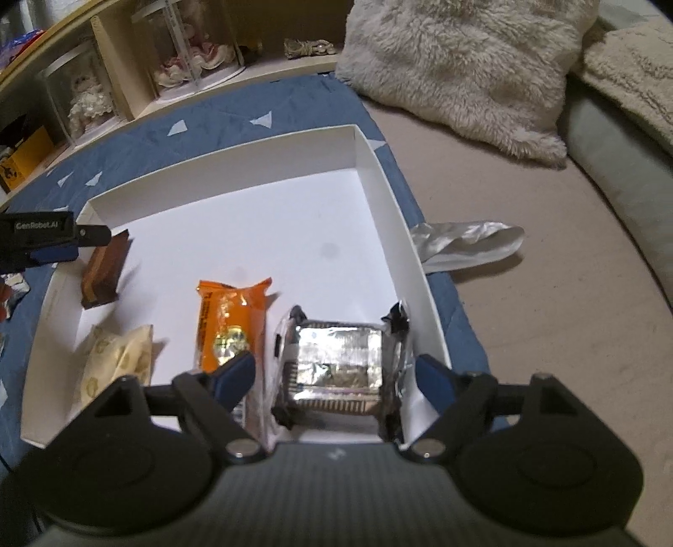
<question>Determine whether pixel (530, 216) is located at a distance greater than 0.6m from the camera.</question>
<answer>no</answer>
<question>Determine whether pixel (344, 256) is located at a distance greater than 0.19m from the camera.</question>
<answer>yes</answer>
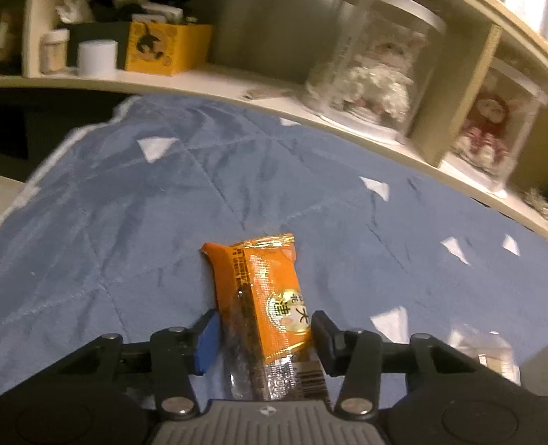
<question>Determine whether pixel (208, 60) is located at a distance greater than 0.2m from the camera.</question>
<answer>yes</answer>
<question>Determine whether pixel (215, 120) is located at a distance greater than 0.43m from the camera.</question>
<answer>no</answer>
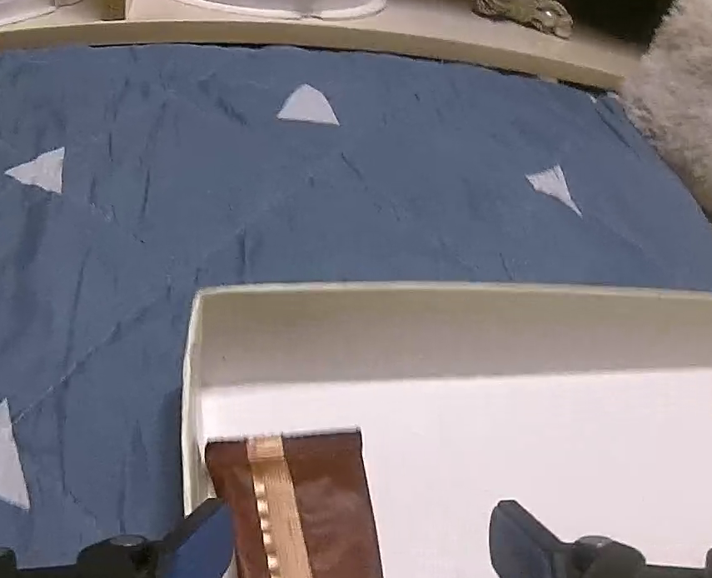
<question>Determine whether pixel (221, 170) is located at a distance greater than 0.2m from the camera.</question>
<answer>yes</answer>
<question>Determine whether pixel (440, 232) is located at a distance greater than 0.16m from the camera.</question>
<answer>yes</answer>
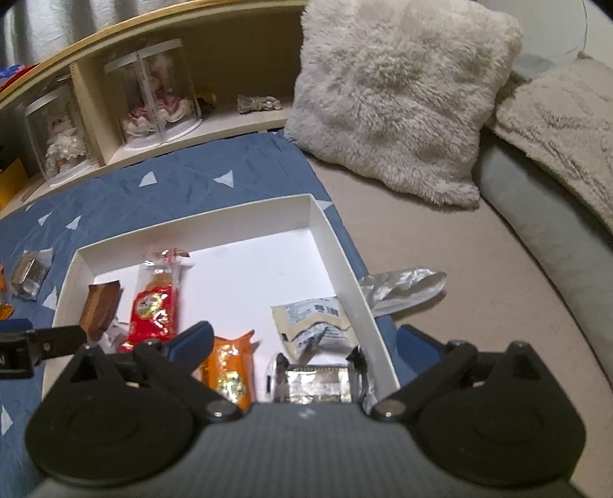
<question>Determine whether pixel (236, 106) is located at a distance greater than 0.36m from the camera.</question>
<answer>yes</answer>
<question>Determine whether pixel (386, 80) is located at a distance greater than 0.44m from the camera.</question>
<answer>no</answer>
